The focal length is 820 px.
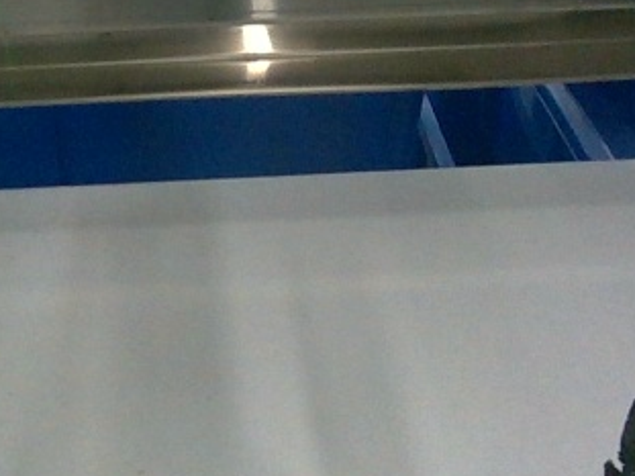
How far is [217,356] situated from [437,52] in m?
0.156

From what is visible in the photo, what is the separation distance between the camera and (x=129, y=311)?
1.161 feet

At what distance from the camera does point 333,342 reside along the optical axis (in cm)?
35.0

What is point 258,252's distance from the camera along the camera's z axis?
1.257 feet

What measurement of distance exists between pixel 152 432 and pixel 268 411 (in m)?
0.046

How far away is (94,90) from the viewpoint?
1.087ft

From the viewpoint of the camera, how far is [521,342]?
0.359 m

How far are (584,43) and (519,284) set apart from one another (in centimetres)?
10.7

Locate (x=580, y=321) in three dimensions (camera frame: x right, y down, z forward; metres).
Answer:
(0.111, 0.036, 0.371)

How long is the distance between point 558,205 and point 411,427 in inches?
6.05

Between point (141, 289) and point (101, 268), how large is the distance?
2.3cm

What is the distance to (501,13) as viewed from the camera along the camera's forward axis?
33.5 centimetres

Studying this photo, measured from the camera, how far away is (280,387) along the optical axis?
0.333m

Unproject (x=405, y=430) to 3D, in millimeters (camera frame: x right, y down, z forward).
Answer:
(33, 74, 325)

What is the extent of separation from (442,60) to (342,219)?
0.092 m

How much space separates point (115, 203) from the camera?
1.312 ft

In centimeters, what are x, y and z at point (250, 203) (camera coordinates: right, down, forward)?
(-3.4, -1.7, 40.5)

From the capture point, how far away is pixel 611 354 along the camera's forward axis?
35.9 cm
